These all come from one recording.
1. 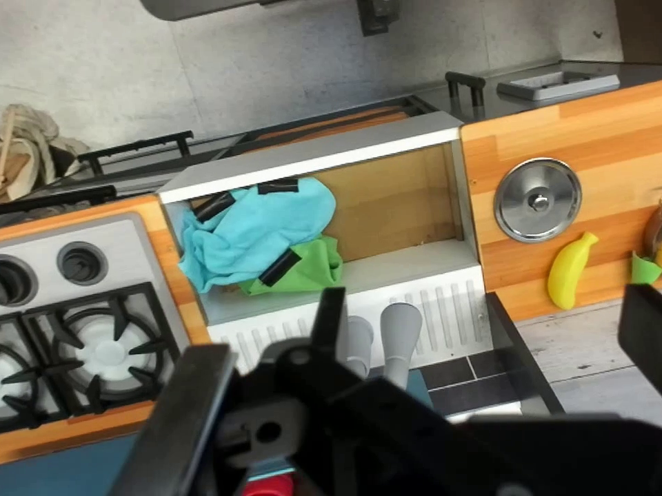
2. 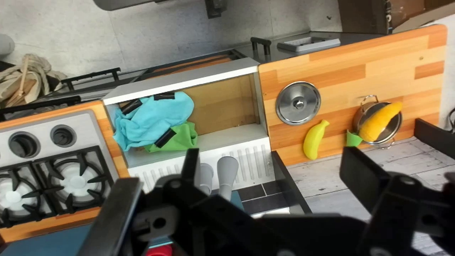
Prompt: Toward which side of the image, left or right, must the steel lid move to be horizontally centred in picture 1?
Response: left

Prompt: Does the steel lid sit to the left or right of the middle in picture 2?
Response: right

